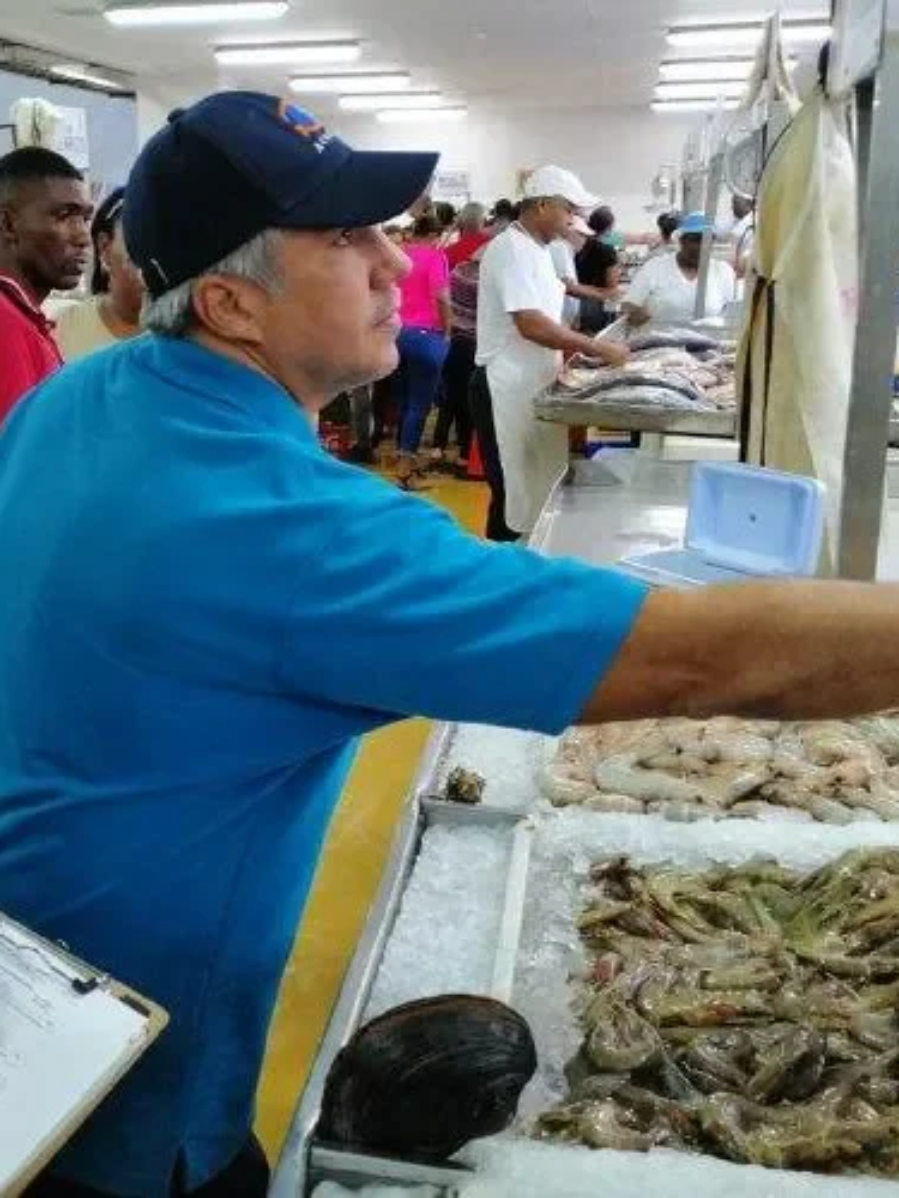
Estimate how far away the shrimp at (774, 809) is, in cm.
250.6
